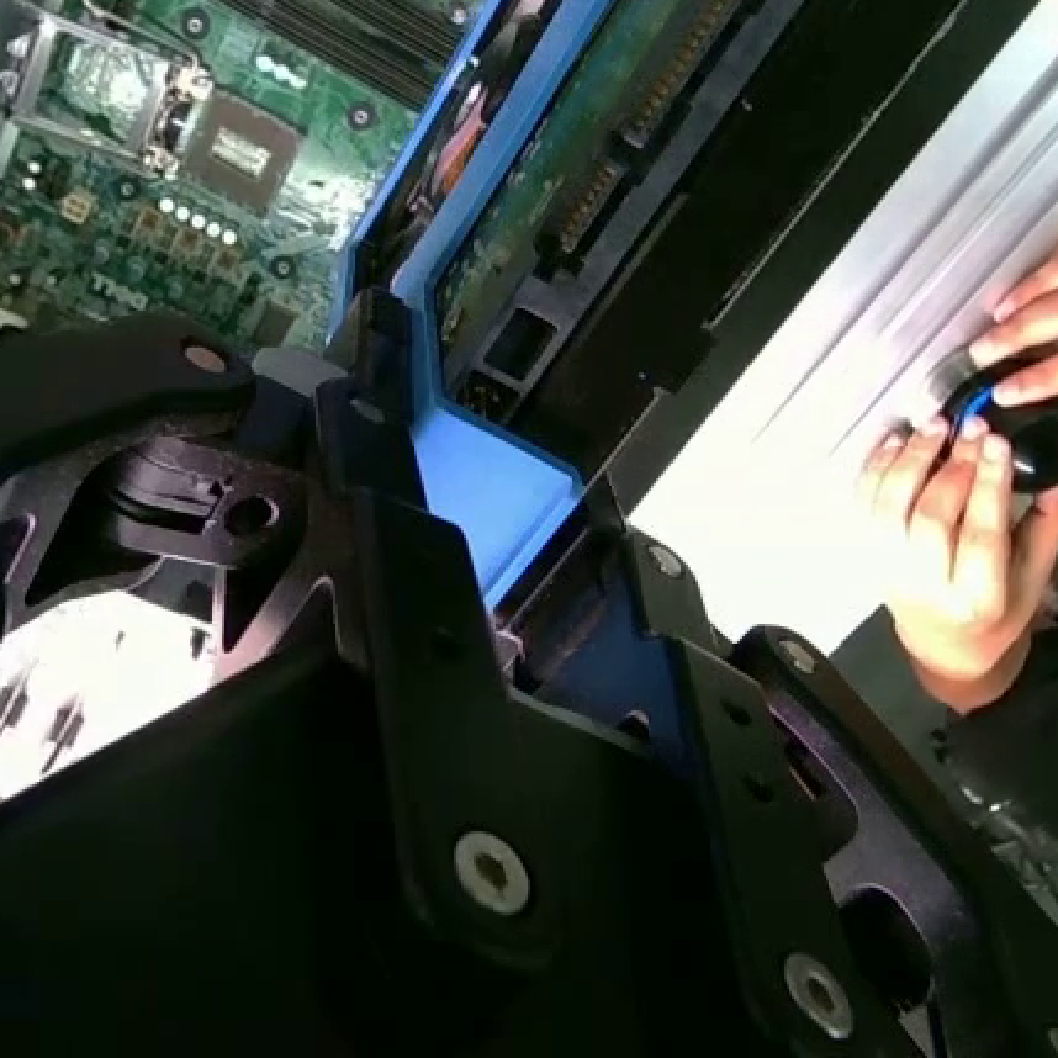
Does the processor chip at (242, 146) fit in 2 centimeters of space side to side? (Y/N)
N
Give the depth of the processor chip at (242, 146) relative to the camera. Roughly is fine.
approximately 41 centimeters
